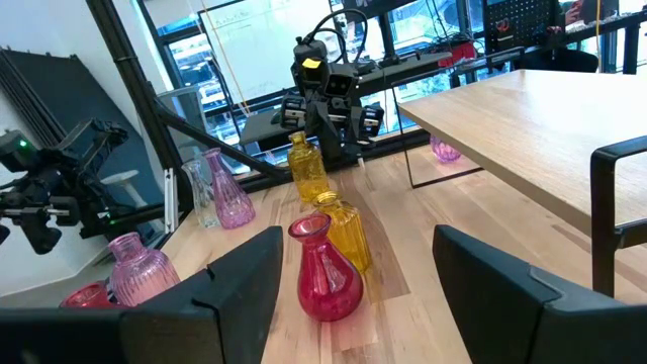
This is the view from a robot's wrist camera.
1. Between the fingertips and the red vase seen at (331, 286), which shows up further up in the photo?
The fingertips are further up in the photo.
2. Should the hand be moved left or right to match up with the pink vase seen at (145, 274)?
For the pink vase seen at (145, 274), it's left.
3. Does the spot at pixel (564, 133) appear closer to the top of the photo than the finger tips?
Yes.
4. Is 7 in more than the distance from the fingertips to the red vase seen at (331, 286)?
No
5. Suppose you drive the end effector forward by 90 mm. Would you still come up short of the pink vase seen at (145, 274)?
Yes
